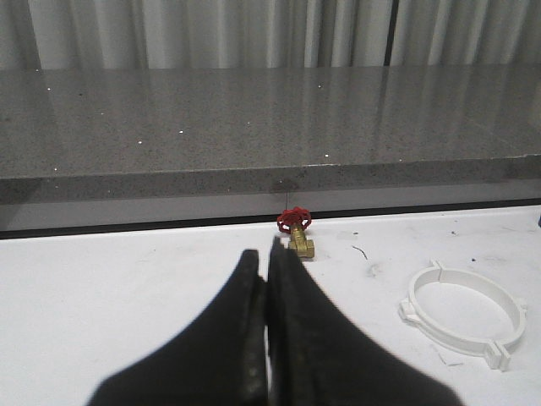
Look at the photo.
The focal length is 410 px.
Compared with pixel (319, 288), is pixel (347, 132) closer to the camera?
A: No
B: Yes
A
